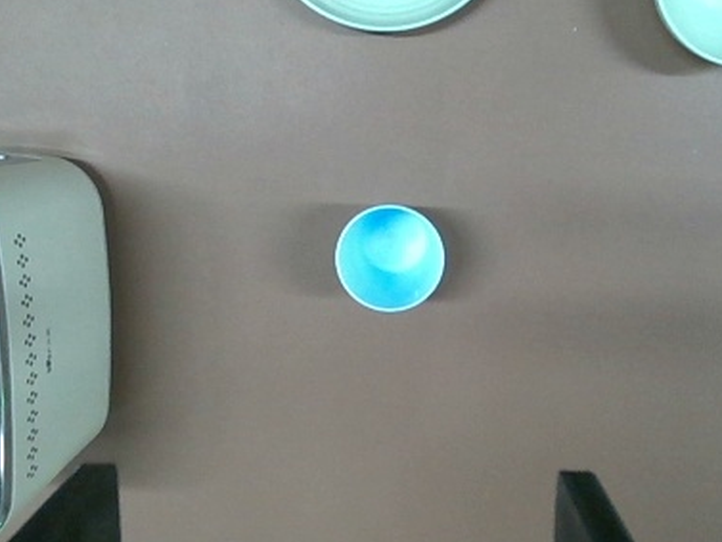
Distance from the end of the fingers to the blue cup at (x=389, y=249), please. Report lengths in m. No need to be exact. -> 0.44
